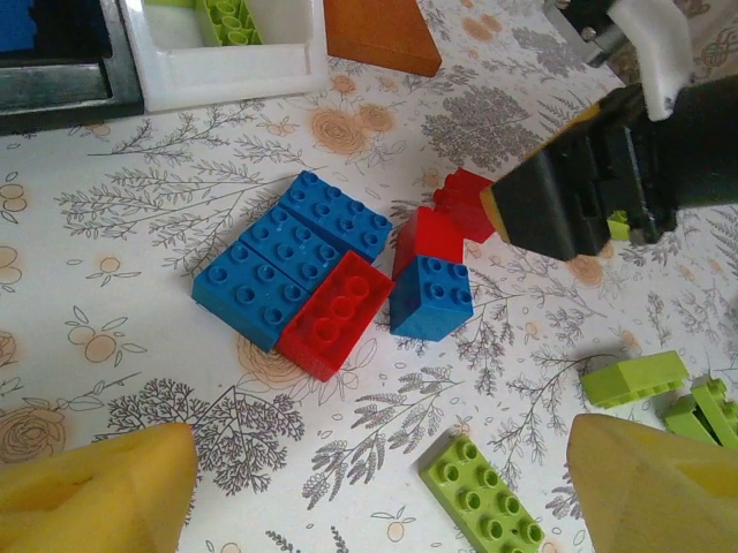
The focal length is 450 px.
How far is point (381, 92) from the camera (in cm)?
37.1
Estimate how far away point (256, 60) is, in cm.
26.5
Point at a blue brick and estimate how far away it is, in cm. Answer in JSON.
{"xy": [431, 296], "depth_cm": 23.0}
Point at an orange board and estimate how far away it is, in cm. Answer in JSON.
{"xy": [383, 33], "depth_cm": 38.5}
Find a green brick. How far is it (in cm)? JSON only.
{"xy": [721, 414], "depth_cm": 28.3}
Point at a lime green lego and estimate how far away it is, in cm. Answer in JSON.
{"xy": [462, 480], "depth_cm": 22.1}
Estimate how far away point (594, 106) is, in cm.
26.2
